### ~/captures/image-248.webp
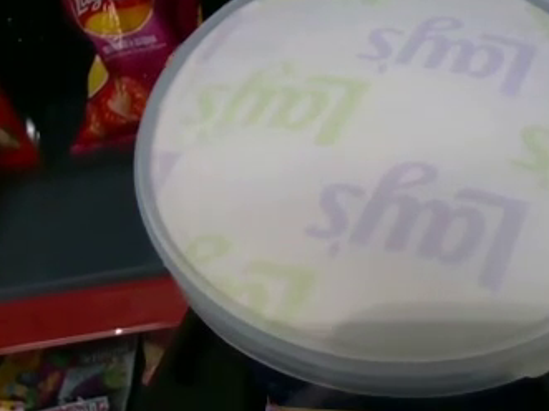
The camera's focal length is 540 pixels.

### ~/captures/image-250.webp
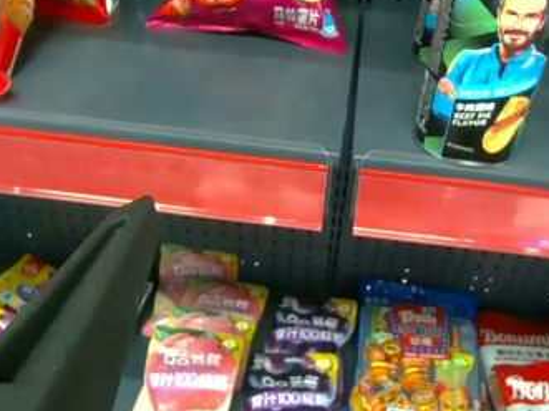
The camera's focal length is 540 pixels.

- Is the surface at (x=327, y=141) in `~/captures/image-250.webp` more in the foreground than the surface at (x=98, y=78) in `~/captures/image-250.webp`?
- yes
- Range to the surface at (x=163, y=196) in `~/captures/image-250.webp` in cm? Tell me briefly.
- Maybe 33.0 cm.
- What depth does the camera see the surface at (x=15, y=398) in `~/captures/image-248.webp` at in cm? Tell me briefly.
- Maybe 79.2 cm.
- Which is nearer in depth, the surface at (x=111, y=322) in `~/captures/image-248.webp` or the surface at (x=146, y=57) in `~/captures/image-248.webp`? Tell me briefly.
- the surface at (x=111, y=322) in `~/captures/image-248.webp`
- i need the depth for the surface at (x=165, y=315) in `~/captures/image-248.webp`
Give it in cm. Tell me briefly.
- It's 39.4 cm away.
